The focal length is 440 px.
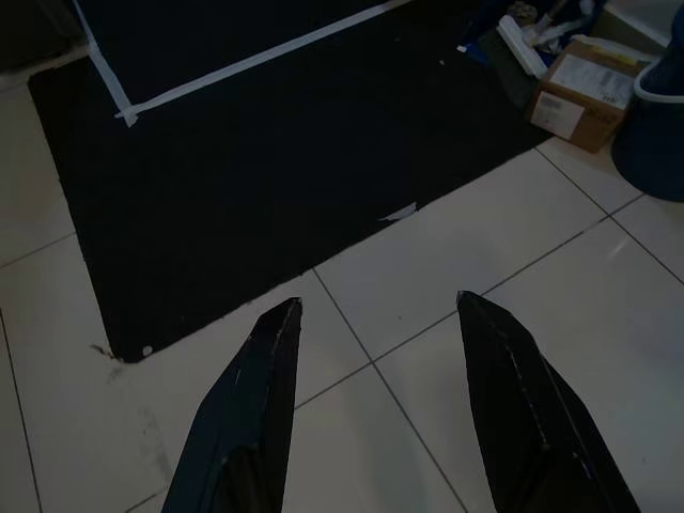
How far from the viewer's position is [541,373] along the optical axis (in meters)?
0.079

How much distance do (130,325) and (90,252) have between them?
0.199 m

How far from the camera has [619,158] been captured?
92.0cm

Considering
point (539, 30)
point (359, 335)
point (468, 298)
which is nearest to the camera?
point (468, 298)

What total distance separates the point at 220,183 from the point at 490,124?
2.021 feet

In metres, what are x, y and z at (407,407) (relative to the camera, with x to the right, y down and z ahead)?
(0.097, 0.242, 0.716)

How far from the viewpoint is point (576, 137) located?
0.940 m

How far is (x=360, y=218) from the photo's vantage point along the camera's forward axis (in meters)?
0.894

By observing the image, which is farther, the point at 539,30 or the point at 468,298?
the point at 539,30

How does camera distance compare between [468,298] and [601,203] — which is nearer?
[468,298]

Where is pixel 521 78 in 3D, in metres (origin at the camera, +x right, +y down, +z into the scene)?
(0.395, -0.412, 1.004)

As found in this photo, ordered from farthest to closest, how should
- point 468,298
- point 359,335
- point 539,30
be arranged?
1. point 539,30
2. point 359,335
3. point 468,298

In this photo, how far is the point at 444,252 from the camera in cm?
84.8

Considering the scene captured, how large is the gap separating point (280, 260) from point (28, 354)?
0.486 meters

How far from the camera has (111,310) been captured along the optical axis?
2.714ft

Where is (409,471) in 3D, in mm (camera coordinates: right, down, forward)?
(94, 325, 671)

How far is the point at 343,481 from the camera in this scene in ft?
2.198

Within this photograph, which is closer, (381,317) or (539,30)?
(381,317)

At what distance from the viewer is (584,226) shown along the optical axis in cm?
86.5

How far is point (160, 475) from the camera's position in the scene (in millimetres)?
685

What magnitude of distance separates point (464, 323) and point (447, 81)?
3.530ft

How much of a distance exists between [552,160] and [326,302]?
1.877 feet

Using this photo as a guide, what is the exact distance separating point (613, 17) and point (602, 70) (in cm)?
24.0
